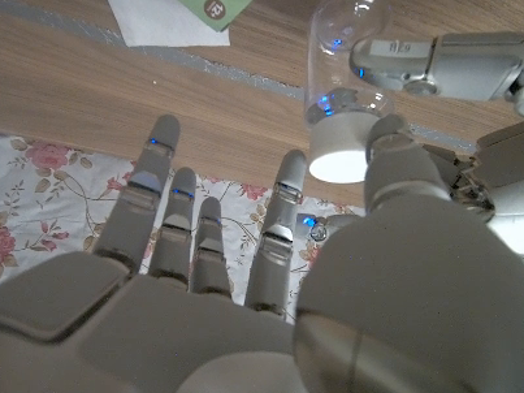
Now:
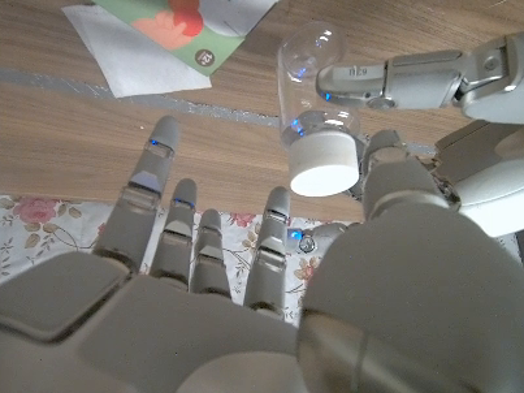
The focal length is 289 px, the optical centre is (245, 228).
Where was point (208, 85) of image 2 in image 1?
[226, 43]
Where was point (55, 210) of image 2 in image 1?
[66, 157]
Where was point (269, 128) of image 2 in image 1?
[289, 99]
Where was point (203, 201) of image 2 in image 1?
[213, 168]
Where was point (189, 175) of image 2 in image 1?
[201, 138]
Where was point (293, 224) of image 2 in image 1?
[305, 204]
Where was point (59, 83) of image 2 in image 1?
[70, 24]
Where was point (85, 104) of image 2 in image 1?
[96, 50]
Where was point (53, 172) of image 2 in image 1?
[65, 119]
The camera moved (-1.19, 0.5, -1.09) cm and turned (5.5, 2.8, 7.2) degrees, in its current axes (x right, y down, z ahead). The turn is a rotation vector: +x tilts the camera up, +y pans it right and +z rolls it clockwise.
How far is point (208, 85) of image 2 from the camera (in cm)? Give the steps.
Match in image 1: (226, 43)
Lens distortion: small, but non-square pixels can throw off triangulation
Estimated depth ≈ 30.6 cm
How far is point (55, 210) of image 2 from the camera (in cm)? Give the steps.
Match in image 1: (66, 157)
Lens distortion: small, but non-square pixels can throw off triangulation
Estimated depth ≈ 50.7 cm
